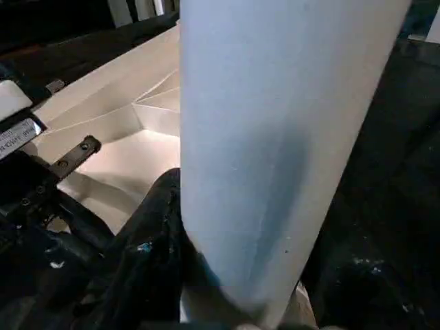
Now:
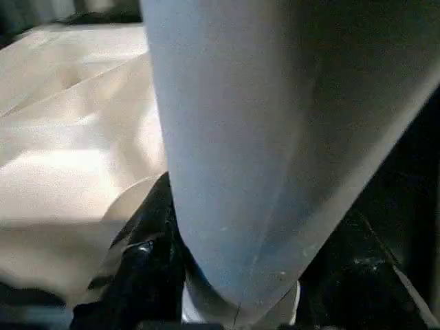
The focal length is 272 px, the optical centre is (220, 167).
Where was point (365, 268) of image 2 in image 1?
on the gripper
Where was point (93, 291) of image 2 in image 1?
on the gripper
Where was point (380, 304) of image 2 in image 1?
on the gripper
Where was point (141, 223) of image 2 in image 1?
on the gripper
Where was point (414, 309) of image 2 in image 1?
on the gripper
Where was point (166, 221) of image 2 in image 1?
on the gripper
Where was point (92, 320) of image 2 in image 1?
on the gripper
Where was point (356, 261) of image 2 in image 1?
on the gripper
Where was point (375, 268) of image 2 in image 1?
on the gripper
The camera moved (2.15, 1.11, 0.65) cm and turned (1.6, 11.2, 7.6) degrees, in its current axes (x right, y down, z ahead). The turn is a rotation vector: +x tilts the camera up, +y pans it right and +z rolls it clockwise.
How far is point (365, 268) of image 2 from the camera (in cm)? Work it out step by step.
Match in image 1: it moves with the camera, so can't triangulate
Depth by eye ≈ 6.3 cm
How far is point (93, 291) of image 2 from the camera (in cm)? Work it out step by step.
Match in image 1: it moves with the camera, so can't triangulate
Depth by eye ≈ 5.7 cm
